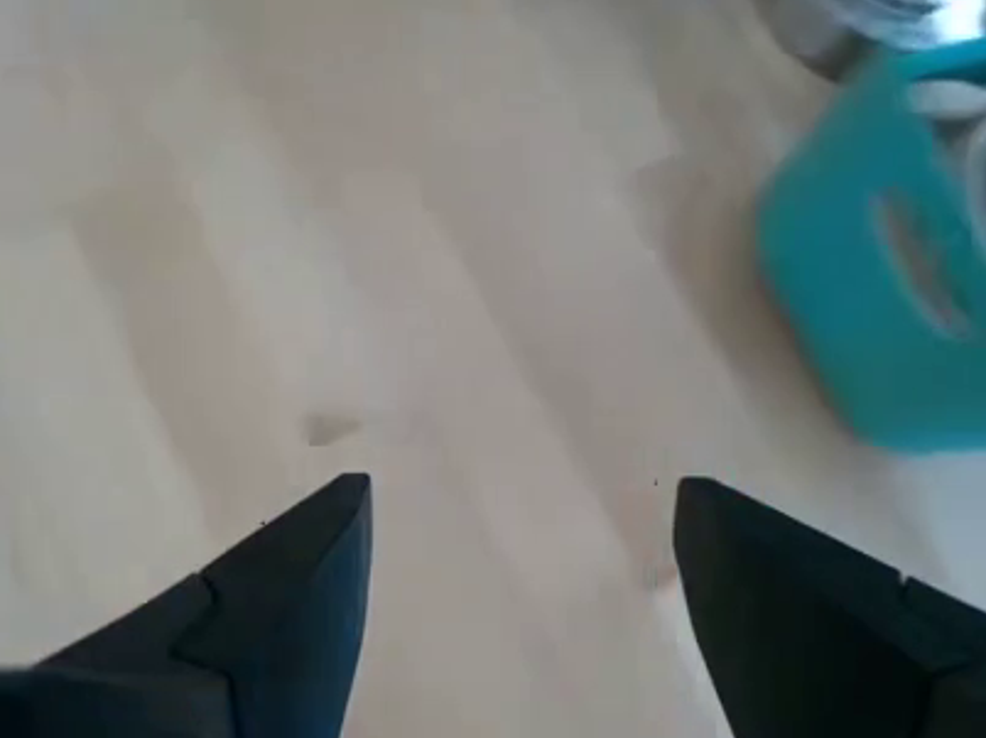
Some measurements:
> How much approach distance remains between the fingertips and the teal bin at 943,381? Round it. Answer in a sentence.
Looking down the gripper's axis, the fingertips are behind the teal bin at 943,381 by 8 in.
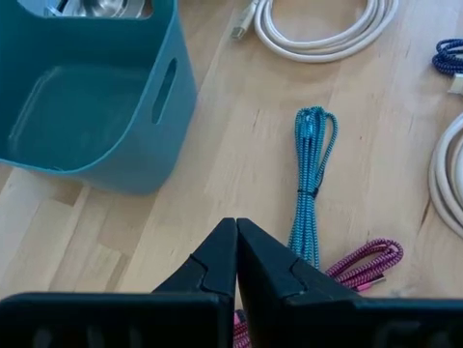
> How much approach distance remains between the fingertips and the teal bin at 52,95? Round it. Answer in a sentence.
Looking down the gripper's axis, the fingertips are behind the teal bin at 52,95 by 13 in.
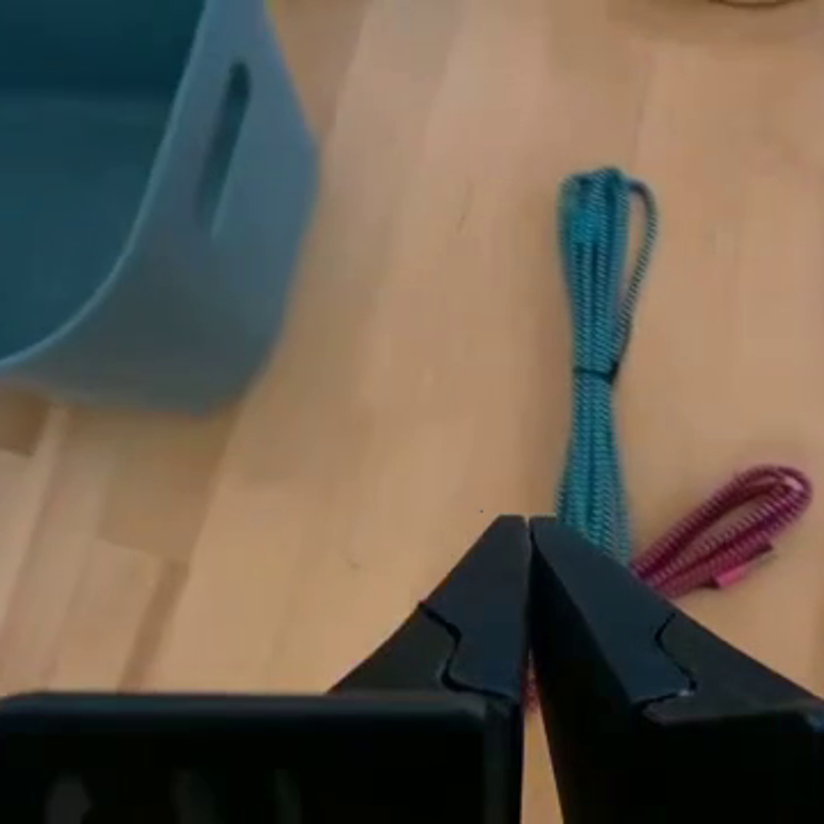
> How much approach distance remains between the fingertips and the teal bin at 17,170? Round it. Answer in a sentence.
Looking down the gripper's axis, the fingertips are behind the teal bin at 17,170 by 12 in.
